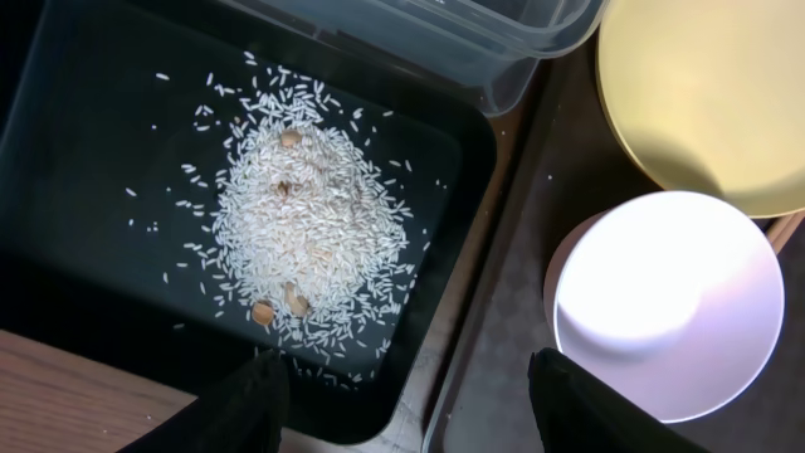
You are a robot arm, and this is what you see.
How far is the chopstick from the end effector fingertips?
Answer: 283mm
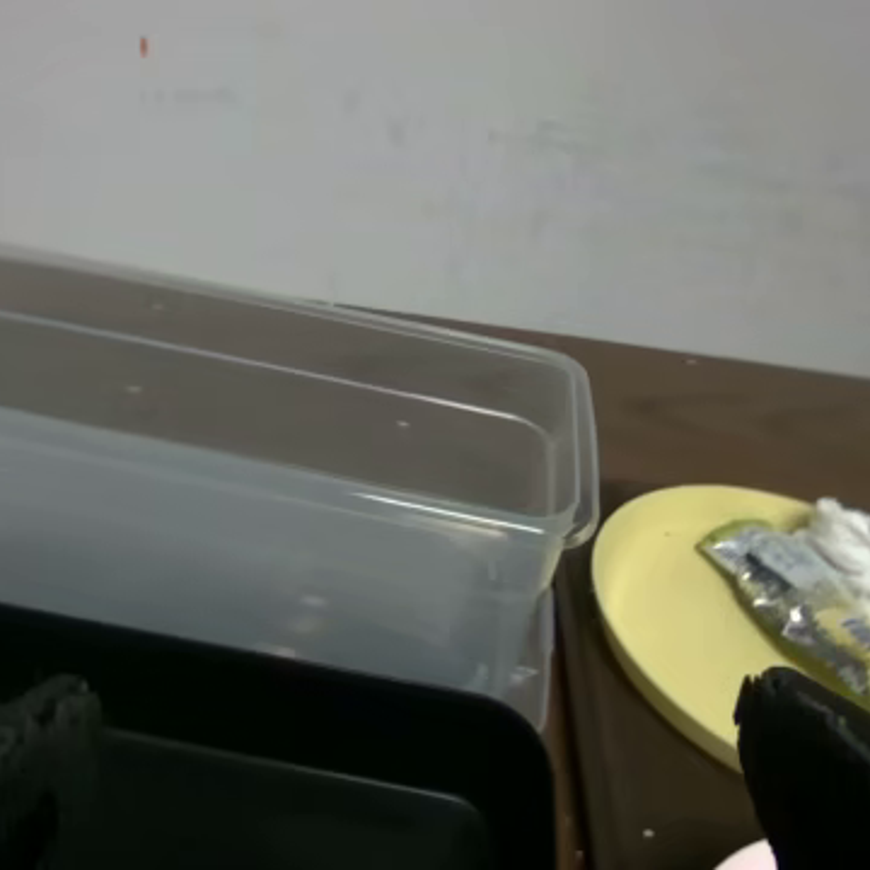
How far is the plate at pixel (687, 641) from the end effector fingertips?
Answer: 275mm
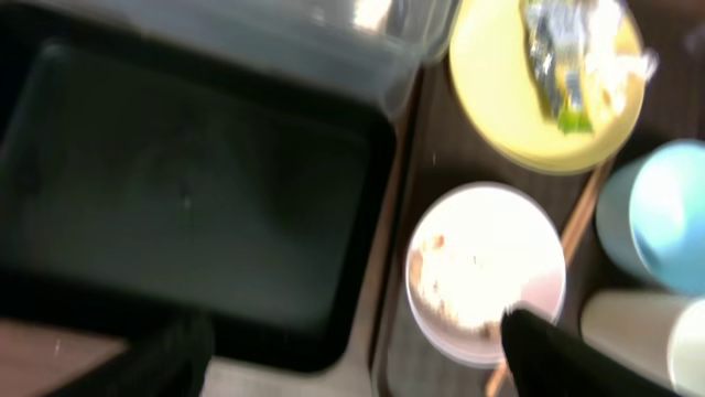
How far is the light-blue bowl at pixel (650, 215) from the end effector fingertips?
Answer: 355mm
